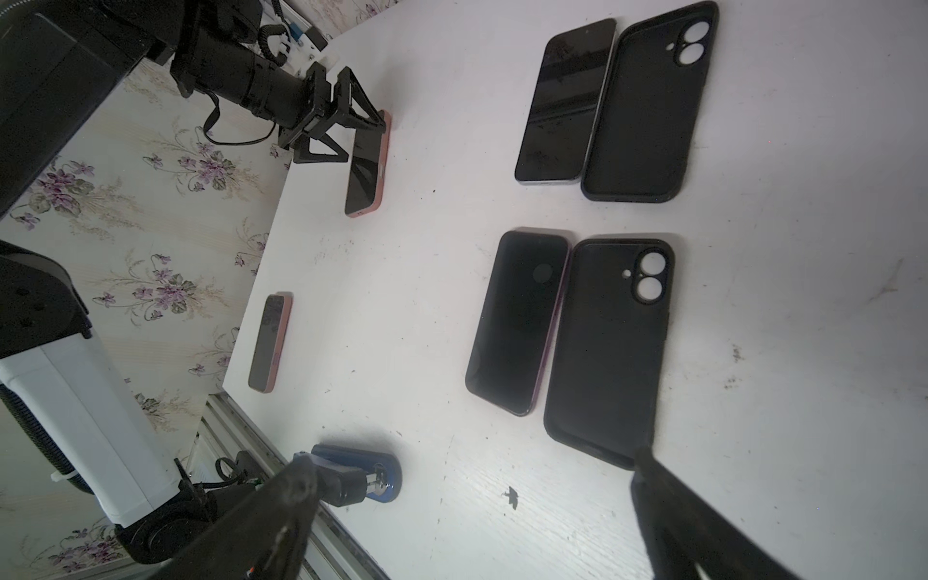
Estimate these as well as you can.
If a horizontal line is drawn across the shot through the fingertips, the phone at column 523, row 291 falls above it.
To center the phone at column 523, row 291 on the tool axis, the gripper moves 0.050 metres right and 0.046 metres down.
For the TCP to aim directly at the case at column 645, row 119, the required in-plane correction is 0.145 metres right and 0.082 metres up.
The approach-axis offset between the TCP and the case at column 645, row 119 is 0.229 metres.
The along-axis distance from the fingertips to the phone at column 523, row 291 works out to 0.194 metres.
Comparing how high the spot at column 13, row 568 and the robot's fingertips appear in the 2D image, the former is lower.
